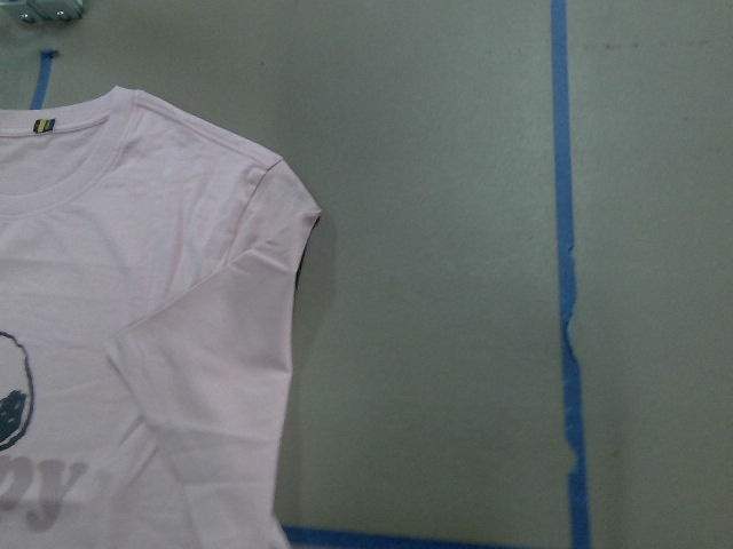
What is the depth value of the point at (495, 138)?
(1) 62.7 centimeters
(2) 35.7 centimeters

2

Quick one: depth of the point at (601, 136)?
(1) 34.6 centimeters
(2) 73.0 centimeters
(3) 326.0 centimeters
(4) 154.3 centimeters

1

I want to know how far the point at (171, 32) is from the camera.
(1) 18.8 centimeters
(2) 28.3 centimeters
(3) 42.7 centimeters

3

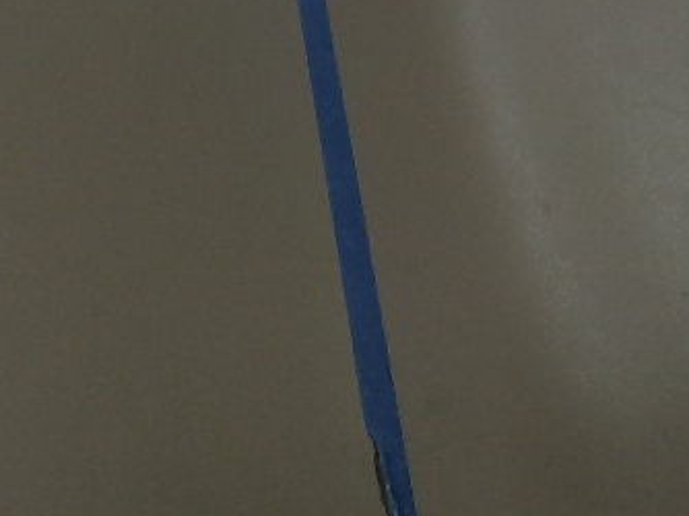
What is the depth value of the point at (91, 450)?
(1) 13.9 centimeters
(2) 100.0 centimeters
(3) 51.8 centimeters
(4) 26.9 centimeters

4

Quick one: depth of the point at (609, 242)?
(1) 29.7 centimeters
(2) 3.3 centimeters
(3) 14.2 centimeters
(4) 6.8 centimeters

1

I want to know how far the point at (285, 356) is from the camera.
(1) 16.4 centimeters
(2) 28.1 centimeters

2

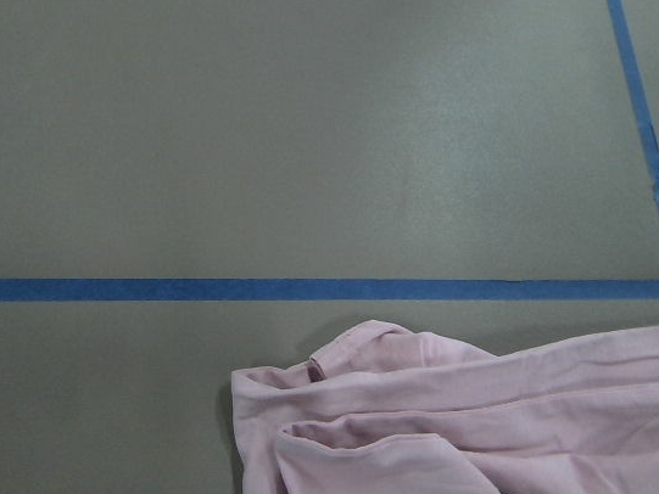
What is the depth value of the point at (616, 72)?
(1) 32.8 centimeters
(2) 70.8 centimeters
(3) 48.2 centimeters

1

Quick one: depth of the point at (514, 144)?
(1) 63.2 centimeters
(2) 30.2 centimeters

2

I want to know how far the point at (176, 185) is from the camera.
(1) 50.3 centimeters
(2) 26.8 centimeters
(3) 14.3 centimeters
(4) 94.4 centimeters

2

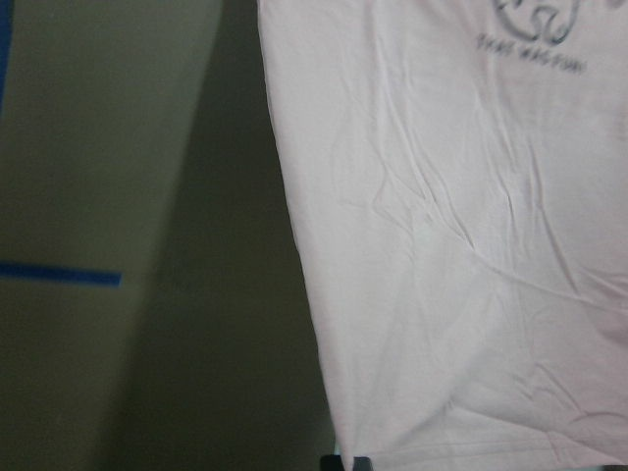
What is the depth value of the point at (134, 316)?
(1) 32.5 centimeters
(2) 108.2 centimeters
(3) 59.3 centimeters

1

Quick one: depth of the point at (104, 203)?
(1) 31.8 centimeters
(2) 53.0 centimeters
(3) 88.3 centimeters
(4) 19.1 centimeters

1

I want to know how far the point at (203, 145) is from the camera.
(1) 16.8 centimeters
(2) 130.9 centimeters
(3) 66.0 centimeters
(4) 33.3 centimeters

4

